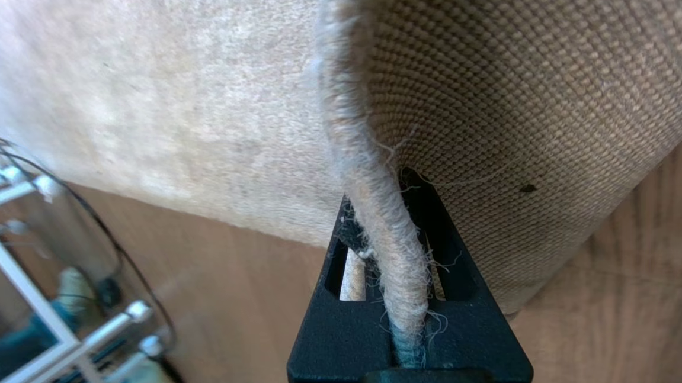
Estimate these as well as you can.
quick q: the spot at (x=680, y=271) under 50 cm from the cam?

Yes

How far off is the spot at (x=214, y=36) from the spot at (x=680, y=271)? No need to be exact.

About 38 cm, straight-line.

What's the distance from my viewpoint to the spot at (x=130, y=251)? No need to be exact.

80 cm or so.

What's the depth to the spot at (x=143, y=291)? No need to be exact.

About 86 cm from the camera.

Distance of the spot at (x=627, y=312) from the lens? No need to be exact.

That's 25 cm.

